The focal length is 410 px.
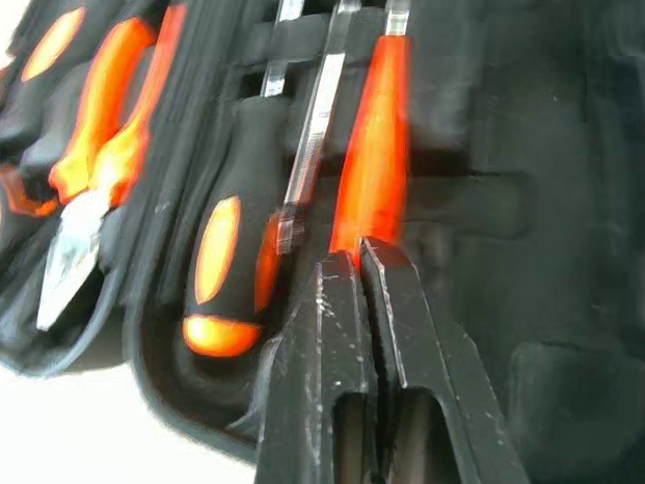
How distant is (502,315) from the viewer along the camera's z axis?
0.095 metres

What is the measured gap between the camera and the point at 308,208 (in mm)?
115

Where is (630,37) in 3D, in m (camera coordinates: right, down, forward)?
(0.080, -0.053, 0.105)

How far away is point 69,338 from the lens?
0.425ft

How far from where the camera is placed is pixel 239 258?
0.109 metres

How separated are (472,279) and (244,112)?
0.082 m

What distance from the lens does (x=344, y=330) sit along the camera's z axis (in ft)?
0.207

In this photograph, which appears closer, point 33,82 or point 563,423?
point 563,423

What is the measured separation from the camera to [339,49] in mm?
125

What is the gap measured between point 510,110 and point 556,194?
1.03 inches

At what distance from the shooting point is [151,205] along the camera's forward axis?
0.121m

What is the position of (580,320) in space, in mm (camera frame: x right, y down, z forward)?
(58, 18, 91)

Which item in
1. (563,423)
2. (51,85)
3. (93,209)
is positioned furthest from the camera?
(51,85)

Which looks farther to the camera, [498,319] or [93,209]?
[93,209]

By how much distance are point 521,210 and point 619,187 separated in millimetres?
22

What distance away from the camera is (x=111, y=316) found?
0.117 meters

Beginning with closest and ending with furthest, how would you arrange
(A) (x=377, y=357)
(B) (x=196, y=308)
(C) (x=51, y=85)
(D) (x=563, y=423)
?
(A) (x=377, y=357), (D) (x=563, y=423), (B) (x=196, y=308), (C) (x=51, y=85)

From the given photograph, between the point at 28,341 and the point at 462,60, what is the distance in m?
0.157

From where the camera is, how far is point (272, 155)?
0.119 m

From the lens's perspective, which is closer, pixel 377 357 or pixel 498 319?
pixel 377 357

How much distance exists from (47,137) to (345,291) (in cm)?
15.7

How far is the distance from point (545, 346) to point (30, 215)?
17.0 centimetres

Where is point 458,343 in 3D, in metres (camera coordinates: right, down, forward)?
(0.021, 0.015, 0.062)
